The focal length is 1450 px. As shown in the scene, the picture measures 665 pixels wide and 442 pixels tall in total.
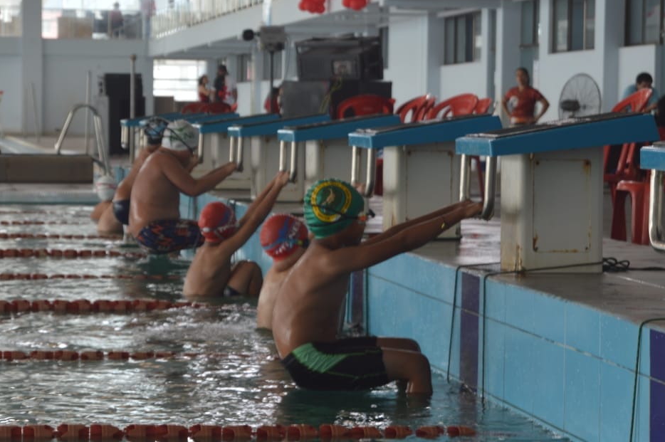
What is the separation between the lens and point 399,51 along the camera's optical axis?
2860cm

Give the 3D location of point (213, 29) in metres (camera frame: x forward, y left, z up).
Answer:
(34.88, 2.86, 4.60)

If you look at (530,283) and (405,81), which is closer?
(530,283)

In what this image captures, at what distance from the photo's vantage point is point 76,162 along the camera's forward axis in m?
21.8

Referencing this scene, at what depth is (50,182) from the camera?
2148 centimetres

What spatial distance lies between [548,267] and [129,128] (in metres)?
13.3

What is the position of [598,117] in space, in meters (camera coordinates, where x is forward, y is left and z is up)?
(5.71, -1.05, 0.41)

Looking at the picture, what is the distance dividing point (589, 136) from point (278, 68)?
32.1 meters

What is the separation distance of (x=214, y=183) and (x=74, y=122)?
117 ft

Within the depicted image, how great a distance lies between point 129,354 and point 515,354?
2.09 metres

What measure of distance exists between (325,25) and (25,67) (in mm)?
16833

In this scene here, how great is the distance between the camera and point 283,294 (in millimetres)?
5725

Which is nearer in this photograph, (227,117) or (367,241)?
(367,241)

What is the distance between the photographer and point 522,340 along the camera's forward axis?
17.2ft

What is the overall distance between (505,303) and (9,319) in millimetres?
3506

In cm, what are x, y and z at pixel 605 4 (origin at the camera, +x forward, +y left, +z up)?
(1926, -364, 289)

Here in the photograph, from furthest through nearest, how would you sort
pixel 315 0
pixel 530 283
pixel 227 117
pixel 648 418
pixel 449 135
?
pixel 315 0, pixel 227 117, pixel 449 135, pixel 530 283, pixel 648 418

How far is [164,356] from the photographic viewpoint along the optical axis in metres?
6.65

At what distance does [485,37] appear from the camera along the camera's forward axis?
23.6 meters

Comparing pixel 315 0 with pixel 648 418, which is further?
pixel 315 0

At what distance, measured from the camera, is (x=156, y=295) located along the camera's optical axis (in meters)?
9.04

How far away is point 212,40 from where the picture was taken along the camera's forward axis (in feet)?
116

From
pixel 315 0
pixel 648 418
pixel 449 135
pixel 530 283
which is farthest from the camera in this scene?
pixel 315 0
